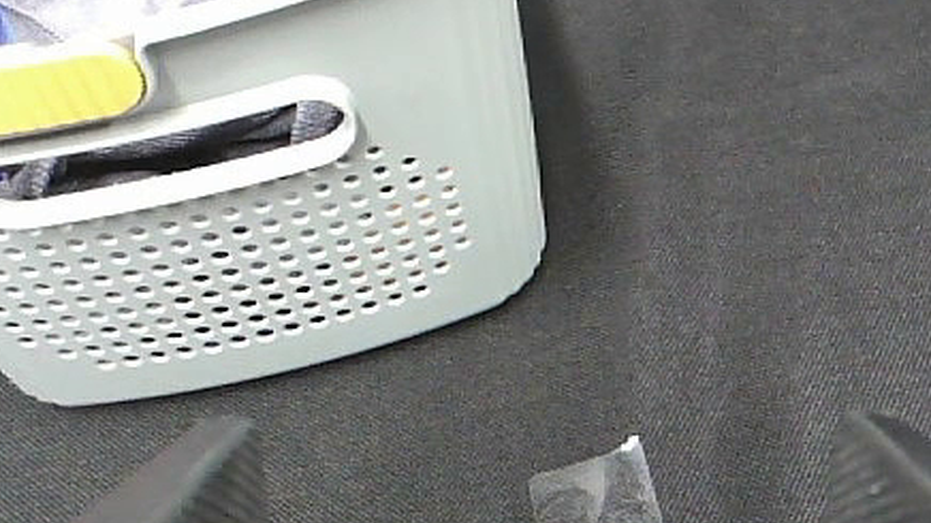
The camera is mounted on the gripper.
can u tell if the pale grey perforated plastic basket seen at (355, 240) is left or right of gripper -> Left
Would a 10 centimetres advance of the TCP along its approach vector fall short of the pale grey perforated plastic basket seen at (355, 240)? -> Yes
